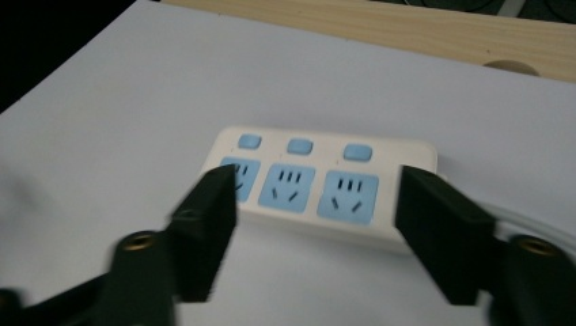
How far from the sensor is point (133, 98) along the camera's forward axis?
0.357m

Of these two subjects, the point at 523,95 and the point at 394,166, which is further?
the point at 523,95

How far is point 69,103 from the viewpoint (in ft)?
1.289

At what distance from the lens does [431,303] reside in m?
0.167

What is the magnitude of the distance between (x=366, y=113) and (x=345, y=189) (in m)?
0.089

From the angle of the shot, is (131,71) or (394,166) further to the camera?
(131,71)

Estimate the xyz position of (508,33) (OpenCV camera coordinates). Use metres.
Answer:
(0.206, -0.120, 0.272)

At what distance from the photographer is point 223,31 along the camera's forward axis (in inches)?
14.83

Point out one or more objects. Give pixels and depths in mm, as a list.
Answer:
- strip [319,186]: 193 mm

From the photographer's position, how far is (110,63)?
0.419 metres

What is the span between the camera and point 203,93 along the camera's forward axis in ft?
1.063

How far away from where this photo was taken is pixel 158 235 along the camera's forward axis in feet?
0.224

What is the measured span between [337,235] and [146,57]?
14.20 inches

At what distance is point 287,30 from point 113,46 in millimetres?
283

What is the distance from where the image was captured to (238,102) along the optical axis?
300 mm

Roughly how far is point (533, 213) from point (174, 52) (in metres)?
0.402

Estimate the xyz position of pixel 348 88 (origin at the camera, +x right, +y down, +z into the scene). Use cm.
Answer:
(5.5, -6.7, 26.8)

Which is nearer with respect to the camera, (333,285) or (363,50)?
(333,285)
